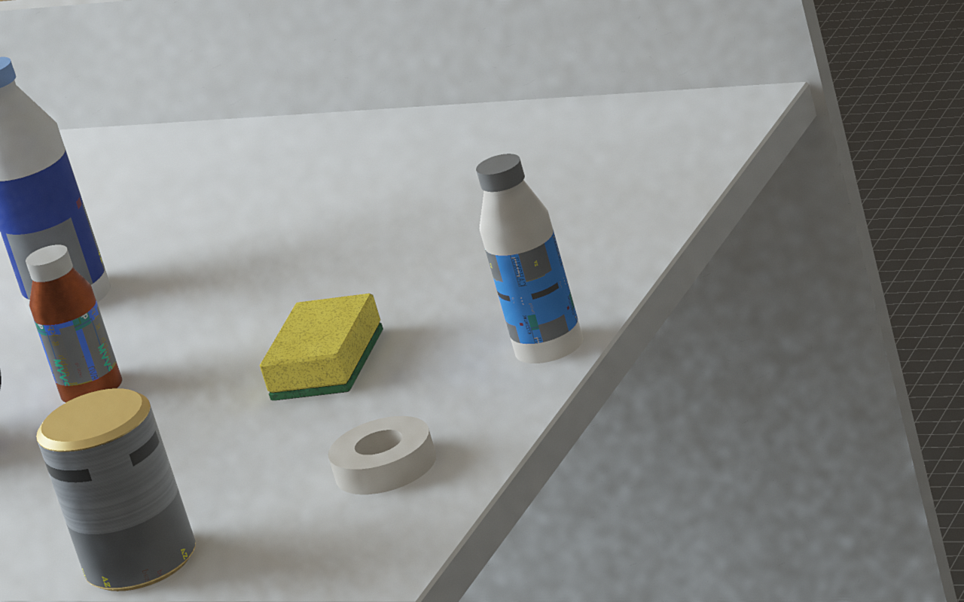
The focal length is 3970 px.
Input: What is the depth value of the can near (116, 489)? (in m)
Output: 2.47
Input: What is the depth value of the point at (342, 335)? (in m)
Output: 2.69
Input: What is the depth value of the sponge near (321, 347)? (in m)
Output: 2.68
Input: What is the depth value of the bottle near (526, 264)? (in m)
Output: 2.61
